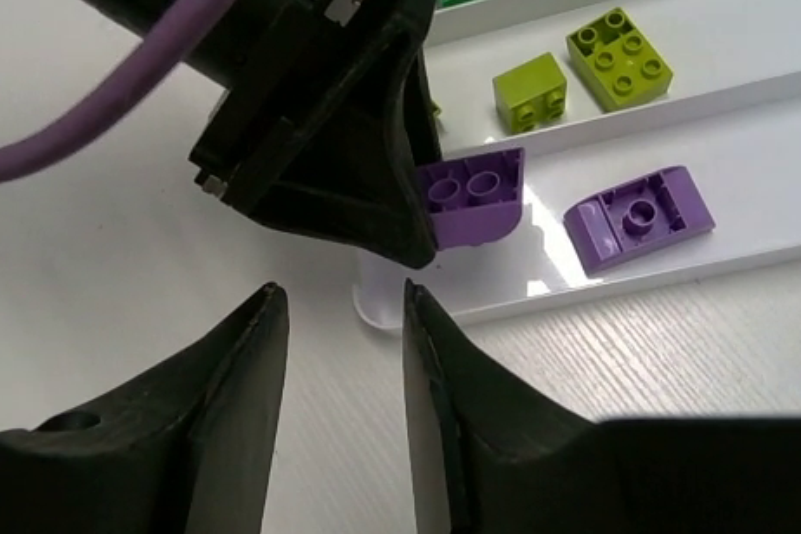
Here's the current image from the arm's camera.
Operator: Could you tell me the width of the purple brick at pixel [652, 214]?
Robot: 1.4 inches
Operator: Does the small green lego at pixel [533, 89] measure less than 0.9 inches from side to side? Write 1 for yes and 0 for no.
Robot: 0
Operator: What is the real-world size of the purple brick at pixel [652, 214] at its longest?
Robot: 2.4 inches
